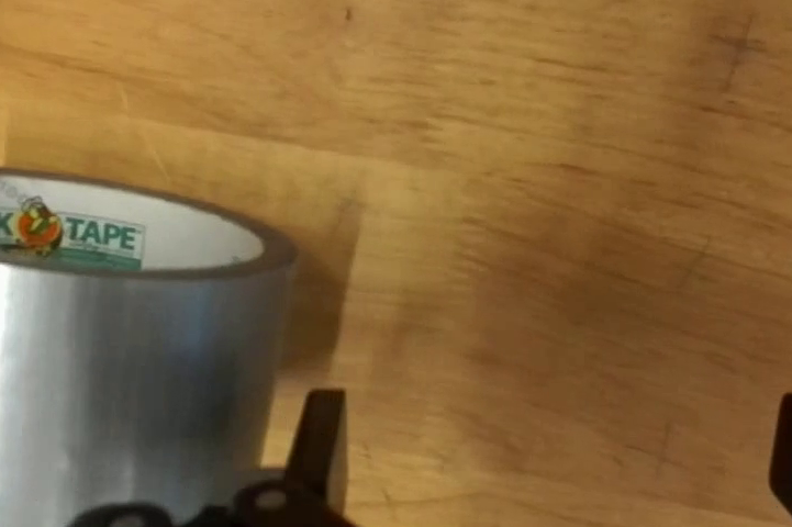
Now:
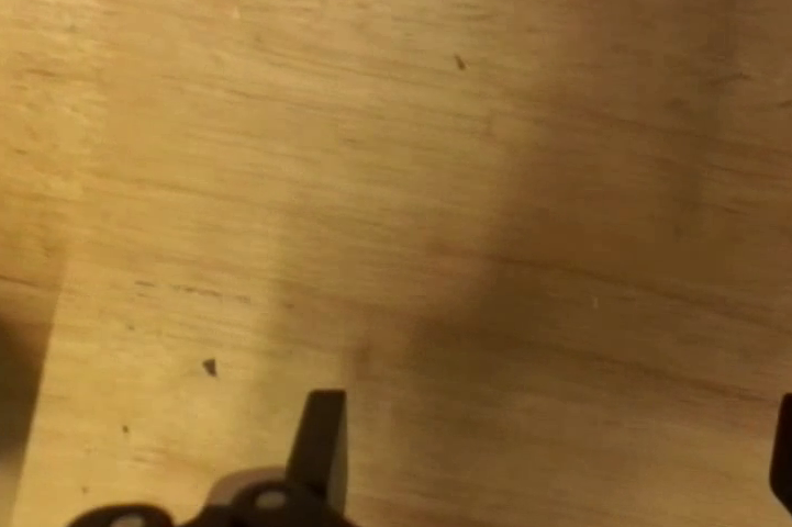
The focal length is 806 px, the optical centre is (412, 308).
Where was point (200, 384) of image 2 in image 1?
out of view
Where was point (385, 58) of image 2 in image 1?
out of view
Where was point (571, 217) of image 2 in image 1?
out of view
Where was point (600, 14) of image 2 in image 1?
out of view
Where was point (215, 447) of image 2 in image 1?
out of view
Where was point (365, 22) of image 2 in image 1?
out of view
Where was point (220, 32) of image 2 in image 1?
out of view
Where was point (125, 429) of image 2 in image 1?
out of view
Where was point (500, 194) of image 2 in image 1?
out of view
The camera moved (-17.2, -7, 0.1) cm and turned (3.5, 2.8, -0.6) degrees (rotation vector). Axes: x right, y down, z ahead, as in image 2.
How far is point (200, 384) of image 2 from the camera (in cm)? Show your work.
In image 1: out of view, so can't triangulate
Estimated depth: about 20.3 cm
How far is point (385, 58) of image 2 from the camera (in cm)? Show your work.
In image 1: out of view, so can't triangulate
Estimated depth: about 18.7 cm
